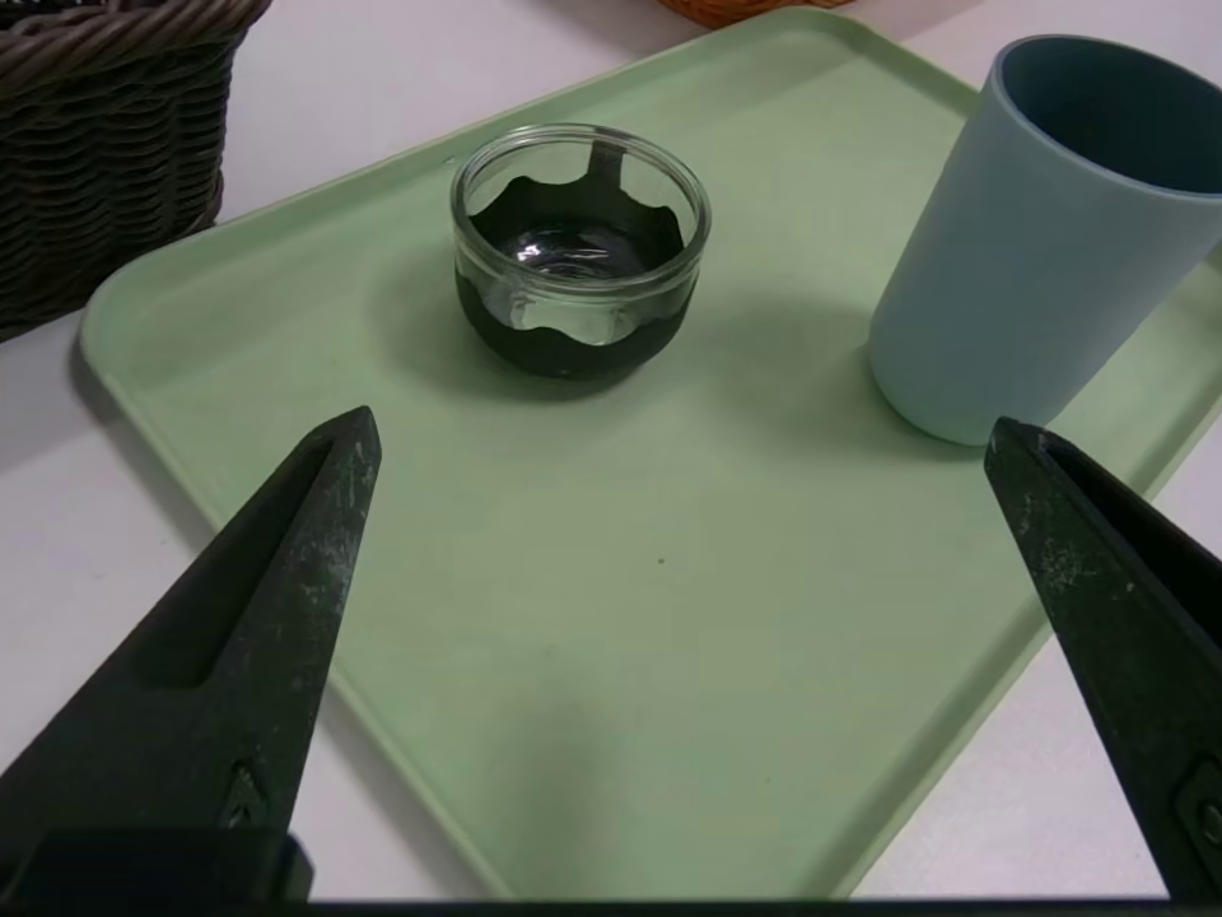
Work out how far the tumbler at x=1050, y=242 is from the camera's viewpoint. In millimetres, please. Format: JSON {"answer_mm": 200}
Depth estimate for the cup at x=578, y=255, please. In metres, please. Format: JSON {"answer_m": 0.28}
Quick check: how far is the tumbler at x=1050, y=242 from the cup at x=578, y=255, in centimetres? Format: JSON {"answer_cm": 14}
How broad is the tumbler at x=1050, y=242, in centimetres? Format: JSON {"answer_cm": 7}
